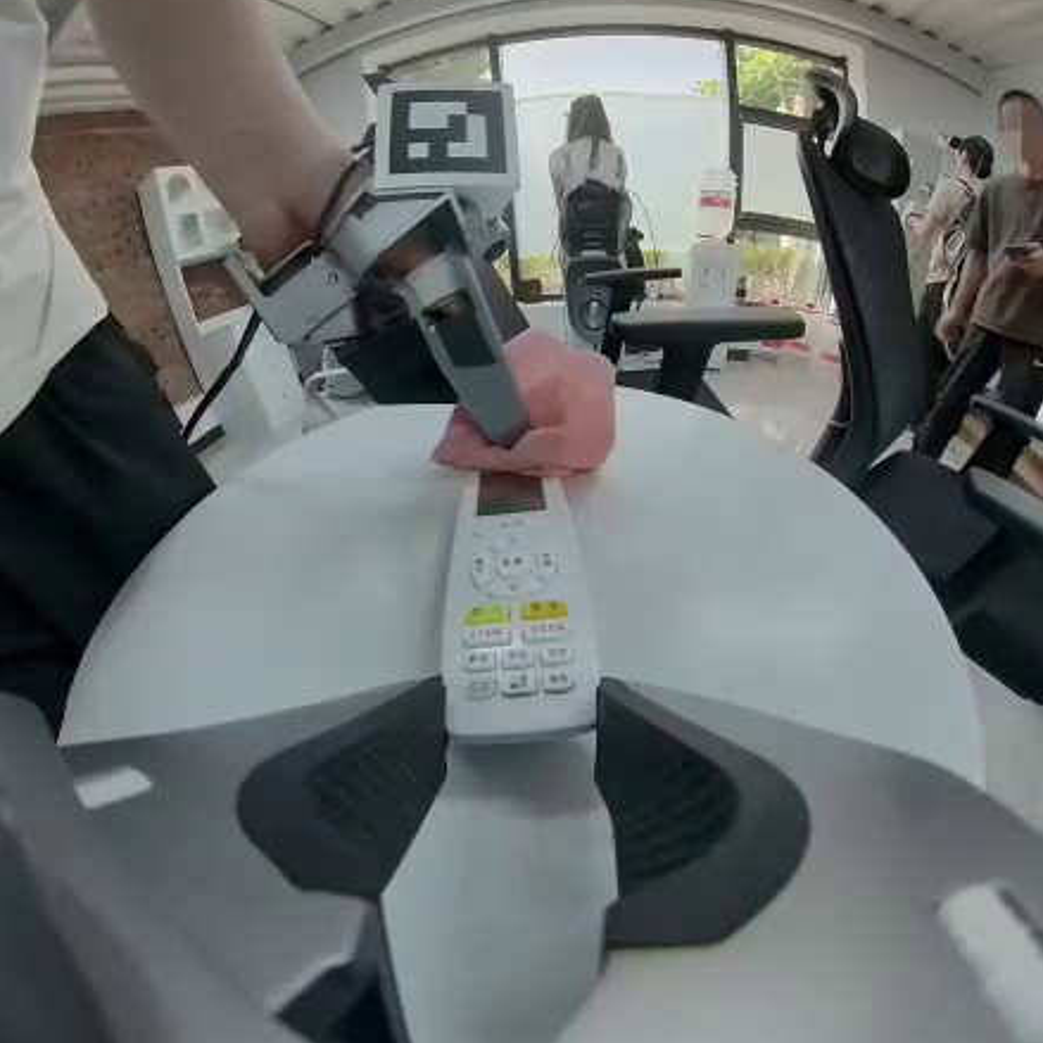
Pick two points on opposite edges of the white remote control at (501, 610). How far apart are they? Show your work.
Real size: about 5.1 cm
Edges: (445, 610), (588, 610)
Size in pixels = 588 - 445 = 143 px
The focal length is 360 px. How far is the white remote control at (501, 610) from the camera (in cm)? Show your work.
Distance from the camera = focal length * real size / size in pixels = 360 * 5.1 / 143 = 12.8 cm
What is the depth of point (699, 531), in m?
0.173
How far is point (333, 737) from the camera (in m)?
0.067
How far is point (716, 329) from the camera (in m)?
0.350
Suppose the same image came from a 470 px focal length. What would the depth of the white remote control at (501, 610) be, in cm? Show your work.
Distance from the camera = focal length * real size / size in pixels = 470 * 5.1 / 143 = 16.8 cm
